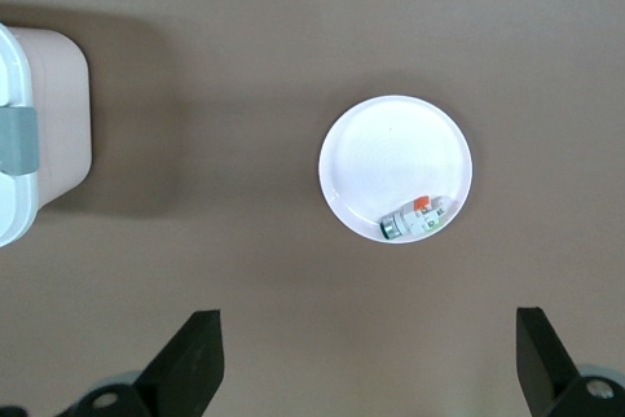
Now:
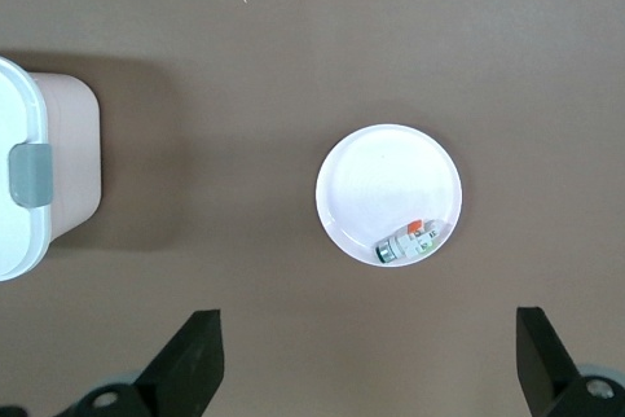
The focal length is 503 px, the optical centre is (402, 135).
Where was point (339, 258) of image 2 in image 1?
[342, 233]
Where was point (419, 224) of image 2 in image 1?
[426, 201]
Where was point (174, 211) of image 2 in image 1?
[169, 179]
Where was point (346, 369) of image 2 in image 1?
[345, 343]
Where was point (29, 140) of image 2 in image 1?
[11, 103]
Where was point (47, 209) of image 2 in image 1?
[33, 176]
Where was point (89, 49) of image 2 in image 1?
[77, 3]
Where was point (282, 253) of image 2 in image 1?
[282, 225]
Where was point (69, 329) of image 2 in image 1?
[60, 296]
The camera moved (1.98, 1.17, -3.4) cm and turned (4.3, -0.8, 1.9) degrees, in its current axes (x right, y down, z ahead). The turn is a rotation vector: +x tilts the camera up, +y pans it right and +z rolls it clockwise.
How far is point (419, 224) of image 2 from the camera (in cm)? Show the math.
Same point in image 1: (426, 201)
Lens distortion: small
Corrected for the turn = (426, 201) rotated by (-4.3, 0.8, -1.9) degrees = (436, 239)
Disparity in x = 436 − 419 = 17 px
Pixels from centre = 436 − 402 = 34 px
Depth = (focal length × move right − pixels from centre × move ahead) ÷ disparity = (503 × 1.98 − 34 × (-3.4)) ÷ 17 = (995.94 − (-115.6)) ÷ 17 = 1111.54 ÷ 17 = 65.4 cm
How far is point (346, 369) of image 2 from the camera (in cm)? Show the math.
Same point in image 1: (345, 343)
Lens distortion: small
Corrected for the turn = (345, 343) rotated by (-4.3, 0.8, -1.9) degrees = (358, 390)
Disparity in y = 390 − 369 = 21 px
Pixels from centre = 390 − 135 = 255 px
Depth = (focal length × move down − pixels from centre × move ahead) ÷ disparity = (503 × 1.17 − 255 × (-3.4)) ÷ 21 = (588.51 − (-867)) ÷ 21 = 1455.51 ÷ 21 = 69.3 cm
